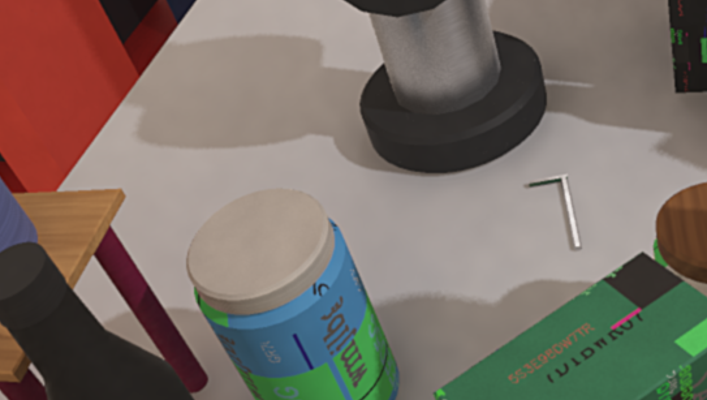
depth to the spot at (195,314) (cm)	62.4
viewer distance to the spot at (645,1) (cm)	73.6
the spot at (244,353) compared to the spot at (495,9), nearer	spot at (244,353)
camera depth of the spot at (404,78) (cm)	63.9
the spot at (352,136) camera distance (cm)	72.0
